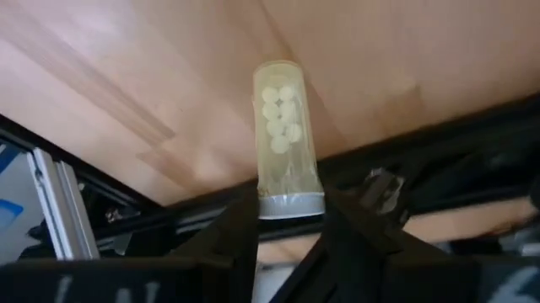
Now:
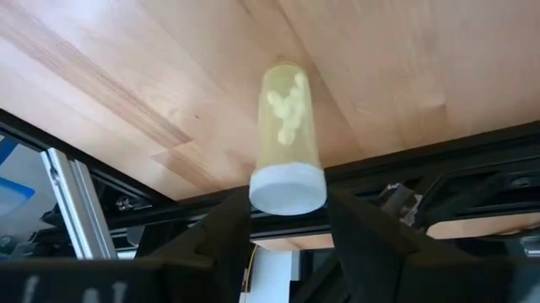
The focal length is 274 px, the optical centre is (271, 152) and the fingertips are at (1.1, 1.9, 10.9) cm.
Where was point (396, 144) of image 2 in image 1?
[378, 132]
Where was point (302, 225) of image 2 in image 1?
[299, 225]
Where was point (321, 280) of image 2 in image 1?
[306, 270]
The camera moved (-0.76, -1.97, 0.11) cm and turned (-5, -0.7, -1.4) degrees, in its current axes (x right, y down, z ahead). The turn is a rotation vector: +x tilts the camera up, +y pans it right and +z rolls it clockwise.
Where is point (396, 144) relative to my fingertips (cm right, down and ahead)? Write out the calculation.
Match in image 1: (378, 132)
Lens distortion: small
Corrected for the turn = (378, 132) rotated by (5, 0.7, 1.4) degrees = (384, 110)
Shift in y = 110 - 144 = -34 px
Pixels from centre = 110 - 152 = -42 px
Depth = (focal length * move down - pixels from centre * move ahead) / shift = (274 * (-1.97) - (-42) * 0.11) / (-34) = (-539.78 - (-4.62)) / (-34) = -535.16 / (-34) = 15.7 cm
Right of the camera = (x - centre x) * depth / focal length = (396 - 271) * 15.7 / 274 = 7.2 cm
Down from the camera = (y - centre y) * depth / focal length = (144 - 152) * 15.7 / 274 = -0.5 cm
From the fingertips = (right, down, depth) - fingertips = (7.2, -0.5, 15.7) - (1.1, 1.9, 10.9) = (6.1, -2.4, 4.8) cm
Between the fingers? no
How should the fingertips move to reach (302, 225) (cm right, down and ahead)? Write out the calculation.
Match in image 1: (299, 225)
Lens distortion: small
Corrected for the turn = (299, 225) rotated by (5, 0.7, 1.4) degrees = (300, 201)
Shift in y = 201 - 225 = -24 px
Pixels from centre = 201 - 152 = 49 px
Depth = (focal length * move down - pixels from centre * move ahead) / shift = (274 * (-1.97) - 49 * 0.11) / (-24) = (-539.78 - 5.39) / (-24) = -545.17 / (-24) = 22.7 cm
Right of the camera = (x - centre x) * depth / focal length = (302 - 271) * 22.7 / 274 = 2.6 cm
Down from the camera = (y - centre y) * depth / focal length = (225 - 152) * 22.7 / 274 = 6.0 cm
From the fingertips = (right, down, depth) - fingertips = (2.6, 6.0, 22.7) - (1.1, 1.9, 10.9) = (1.5, 4.1, 11.8) cm
Between the fingers? no
